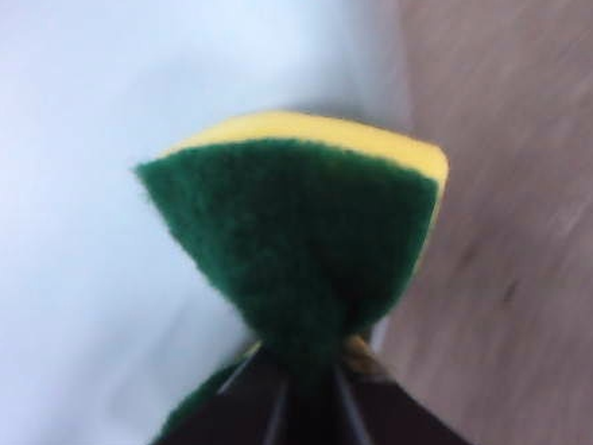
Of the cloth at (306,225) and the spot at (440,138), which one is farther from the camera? Of the spot at (440,138) and the cloth at (306,225), the camera is farther from the spot at (440,138).
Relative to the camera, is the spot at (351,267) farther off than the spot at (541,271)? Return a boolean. False
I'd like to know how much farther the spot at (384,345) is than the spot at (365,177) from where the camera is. From the viewpoint, the spot at (384,345) is farther than the spot at (365,177) by approximately 0.142 m.
